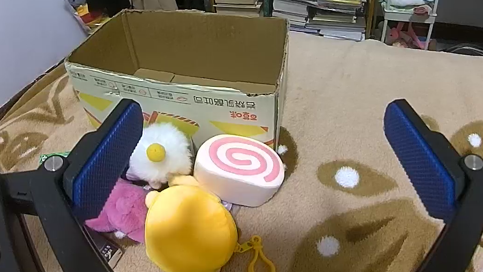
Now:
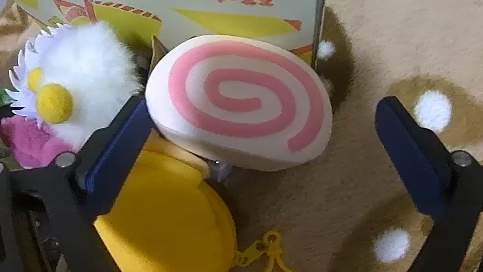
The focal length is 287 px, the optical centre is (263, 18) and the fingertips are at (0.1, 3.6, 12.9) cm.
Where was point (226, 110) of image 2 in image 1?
[236, 164]
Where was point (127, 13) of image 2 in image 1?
[181, 121]
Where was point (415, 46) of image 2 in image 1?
[335, 145]
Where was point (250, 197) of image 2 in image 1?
[242, 221]
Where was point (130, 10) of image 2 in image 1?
[183, 120]
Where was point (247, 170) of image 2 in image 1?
[240, 208]
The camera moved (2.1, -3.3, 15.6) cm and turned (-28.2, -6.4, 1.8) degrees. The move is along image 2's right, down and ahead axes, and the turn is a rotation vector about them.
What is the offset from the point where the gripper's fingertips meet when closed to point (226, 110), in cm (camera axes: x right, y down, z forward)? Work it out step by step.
In image 1: (236, 164)
Lens distortion: too large to triangulate
Depth by eye ≈ 10.9 cm
Right of the camera = (x − centre x) × depth / focal length = (226 − 263) × 10.9 / 287 = -1.4 cm
Down from the camera = (y − centre y) × depth / focal length = (110 − 18) × 10.9 / 287 = 3.5 cm
From the fingertips = (right, down, depth) − fingertips = (-1.4, 3.5, 10.9) − (0.1, 3.6, 12.9) = (-1.5, -0.1, -2.0) cm
Between the fingers? yes
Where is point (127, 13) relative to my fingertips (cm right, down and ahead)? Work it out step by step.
In image 1: (181, 121)
Lens distortion: noticeable, but triangulation still works here
Corrected for the turn = (181, 121) rotated by (28.2, 6.4, -1.8) degrees = (219, -24)
Disparity in x = 219 − 127 = 92 px
Pixels from centre = 219 − 263 = -44 px
Depth = (focal length × move right − pixels from centre × move ahead) / disparity = (287 × 2.1 − (-44) × 15.6) / 92 = (602.7 − (-686.4)) / 92 = 1289.1 / 92 = 14.0 cm
Right of the camera ≈ -7.2 cm
Down from the camera ≈ -0.3 cm
From the fingertips = (right, down, depth) − fingertips = (-7.2, -0.3, 14.0) − (0.1, 3.6, 12.9) = (-7.3, -3.9, 1.1) cm
Between the fingers? no
